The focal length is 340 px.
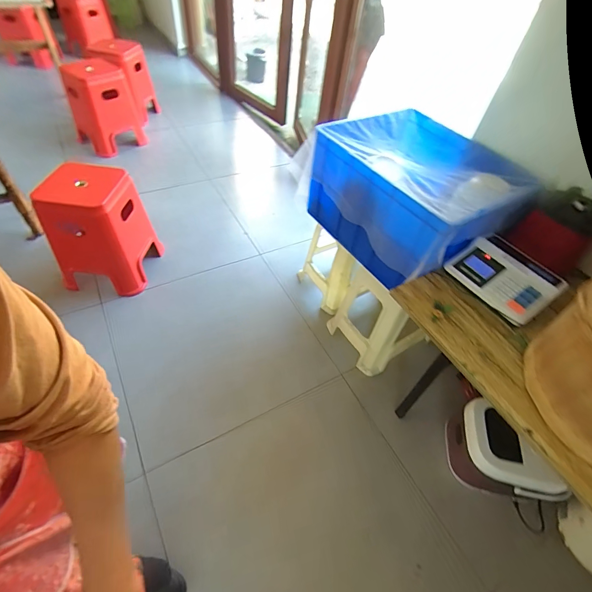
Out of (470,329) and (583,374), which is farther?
(470,329)

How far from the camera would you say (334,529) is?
1.12 m

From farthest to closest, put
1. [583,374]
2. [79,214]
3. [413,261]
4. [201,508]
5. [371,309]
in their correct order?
[371,309]
[79,214]
[201,508]
[413,261]
[583,374]

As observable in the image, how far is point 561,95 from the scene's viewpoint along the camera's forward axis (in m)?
1.01

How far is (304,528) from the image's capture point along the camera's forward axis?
111.7cm

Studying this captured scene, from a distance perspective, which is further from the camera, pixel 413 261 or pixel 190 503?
pixel 190 503

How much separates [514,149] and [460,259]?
1.872 ft

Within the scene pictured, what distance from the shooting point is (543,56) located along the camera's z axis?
0.95m

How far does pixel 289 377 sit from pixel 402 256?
2.228 ft

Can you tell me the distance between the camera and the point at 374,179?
3.217 ft

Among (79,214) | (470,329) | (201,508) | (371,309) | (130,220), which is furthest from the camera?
(371,309)

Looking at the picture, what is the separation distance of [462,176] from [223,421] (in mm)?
1180

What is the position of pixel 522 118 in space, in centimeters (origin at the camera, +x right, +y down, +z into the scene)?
(74.5, -58.5, 110.4)

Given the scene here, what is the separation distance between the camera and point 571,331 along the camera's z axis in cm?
63.0

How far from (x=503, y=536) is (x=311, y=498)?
2.008ft

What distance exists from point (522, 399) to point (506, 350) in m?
0.12

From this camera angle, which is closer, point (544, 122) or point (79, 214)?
point (544, 122)

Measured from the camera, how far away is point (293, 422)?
127.0 centimetres

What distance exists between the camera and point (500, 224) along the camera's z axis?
36.80 inches

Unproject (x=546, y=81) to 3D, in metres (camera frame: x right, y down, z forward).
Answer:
(0.753, -0.645, 1.006)

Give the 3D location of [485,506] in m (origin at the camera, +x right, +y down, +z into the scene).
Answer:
(0.618, 0.687, 1.095)

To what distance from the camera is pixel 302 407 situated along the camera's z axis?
129.8 centimetres

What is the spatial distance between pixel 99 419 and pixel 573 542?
1422mm
